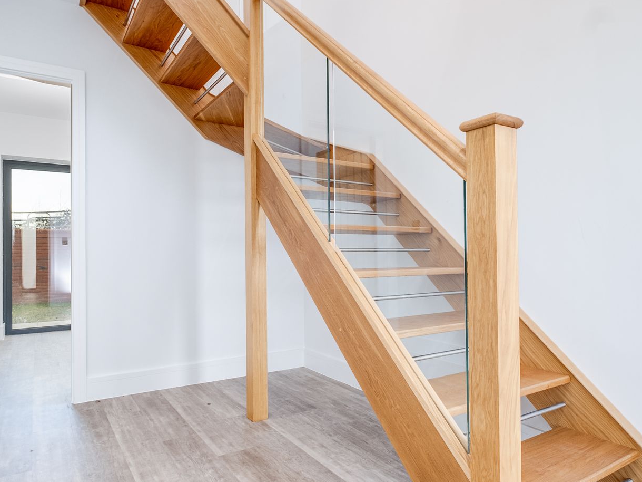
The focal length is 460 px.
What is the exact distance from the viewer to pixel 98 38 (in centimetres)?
288

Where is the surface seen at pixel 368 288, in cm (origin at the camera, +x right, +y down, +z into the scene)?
(18, 18, 177)

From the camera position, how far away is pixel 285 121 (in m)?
2.31

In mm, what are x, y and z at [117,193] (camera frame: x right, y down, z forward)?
(-1315, -306, 2908)

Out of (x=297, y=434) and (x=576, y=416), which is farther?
(x=297, y=434)

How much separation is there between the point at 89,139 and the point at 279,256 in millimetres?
1550

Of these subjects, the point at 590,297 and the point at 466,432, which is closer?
the point at 466,432

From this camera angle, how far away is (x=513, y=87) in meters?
2.15

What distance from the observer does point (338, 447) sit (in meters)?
2.14

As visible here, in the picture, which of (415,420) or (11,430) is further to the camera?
(11,430)

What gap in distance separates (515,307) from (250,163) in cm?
166

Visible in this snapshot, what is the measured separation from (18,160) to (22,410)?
348 centimetres

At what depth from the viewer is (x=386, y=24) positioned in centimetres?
288

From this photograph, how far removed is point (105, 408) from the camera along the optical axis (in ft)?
8.59

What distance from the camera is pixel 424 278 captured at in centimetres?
169

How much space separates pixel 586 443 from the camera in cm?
174

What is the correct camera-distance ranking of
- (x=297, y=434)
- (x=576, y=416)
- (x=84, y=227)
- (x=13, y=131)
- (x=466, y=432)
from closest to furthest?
(x=466, y=432) < (x=576, y=416) < (x=297, y=434) < (x=84, y=227) < (x=13, y=131)

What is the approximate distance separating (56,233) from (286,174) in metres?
4.32

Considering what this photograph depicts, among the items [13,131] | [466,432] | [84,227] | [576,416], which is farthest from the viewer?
[13,131]

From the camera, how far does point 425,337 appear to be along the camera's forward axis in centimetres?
157

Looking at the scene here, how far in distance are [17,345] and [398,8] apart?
455cm

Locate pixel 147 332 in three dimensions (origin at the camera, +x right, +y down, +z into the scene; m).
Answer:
(-1.15, 0.60, 2.98)

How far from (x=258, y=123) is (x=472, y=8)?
1.21m
